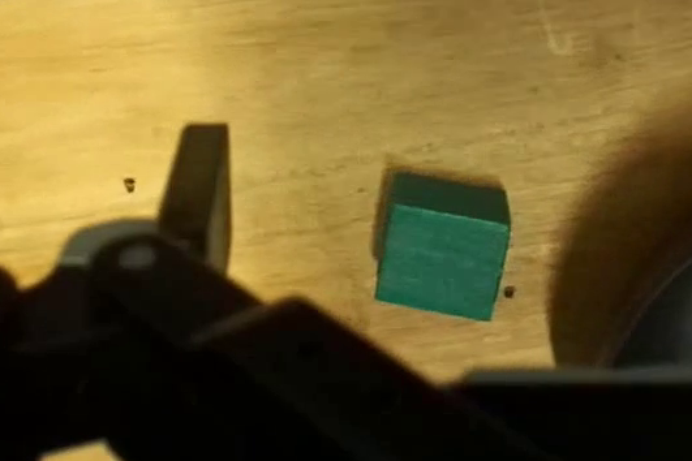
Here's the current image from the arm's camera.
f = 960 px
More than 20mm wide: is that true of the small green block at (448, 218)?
Yes.
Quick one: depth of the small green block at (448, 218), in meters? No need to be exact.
0.36
